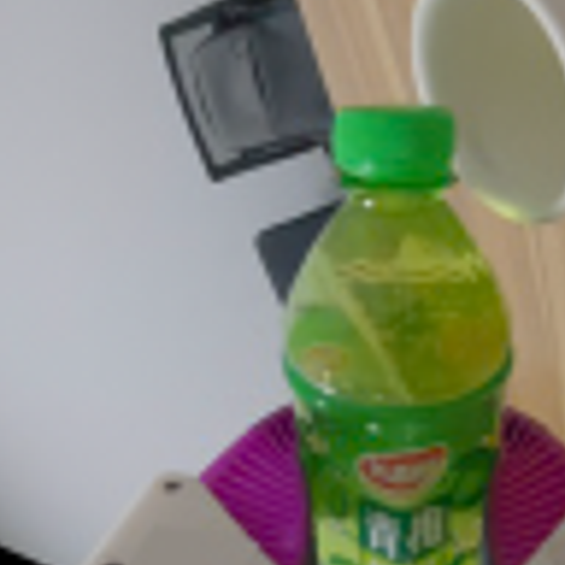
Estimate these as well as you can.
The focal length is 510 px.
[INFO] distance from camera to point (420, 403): 9.6 cm
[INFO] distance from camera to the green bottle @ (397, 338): 9.5 cm
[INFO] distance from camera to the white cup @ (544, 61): 13.8 cm
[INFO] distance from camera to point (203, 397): 179.7 cm
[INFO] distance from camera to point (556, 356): 29.5 cm
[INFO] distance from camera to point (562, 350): 28.4 cm
